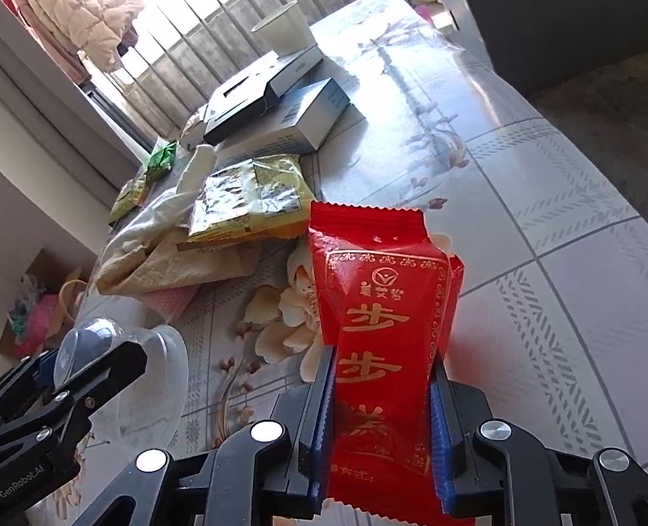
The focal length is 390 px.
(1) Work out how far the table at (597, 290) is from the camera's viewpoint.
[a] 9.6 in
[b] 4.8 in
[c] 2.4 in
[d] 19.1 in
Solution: b
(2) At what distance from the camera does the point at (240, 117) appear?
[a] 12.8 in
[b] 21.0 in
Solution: a
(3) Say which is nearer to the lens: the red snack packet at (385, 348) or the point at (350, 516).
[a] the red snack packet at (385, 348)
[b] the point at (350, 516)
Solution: a
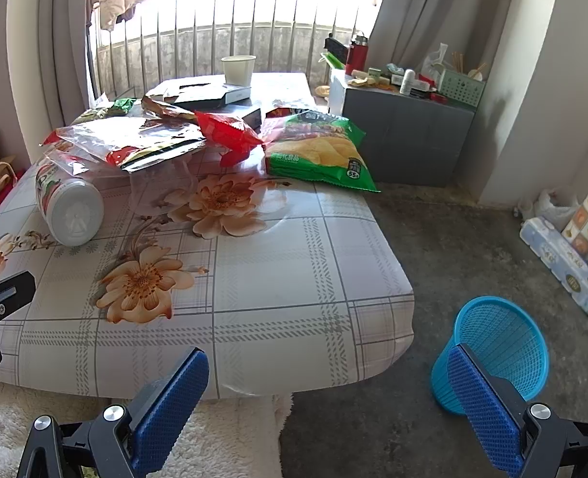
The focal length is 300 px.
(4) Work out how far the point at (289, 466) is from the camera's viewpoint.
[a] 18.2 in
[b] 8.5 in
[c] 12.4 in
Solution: a
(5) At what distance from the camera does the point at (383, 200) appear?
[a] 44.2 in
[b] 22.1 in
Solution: a
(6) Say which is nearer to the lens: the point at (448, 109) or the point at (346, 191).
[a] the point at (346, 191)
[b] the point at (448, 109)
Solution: a
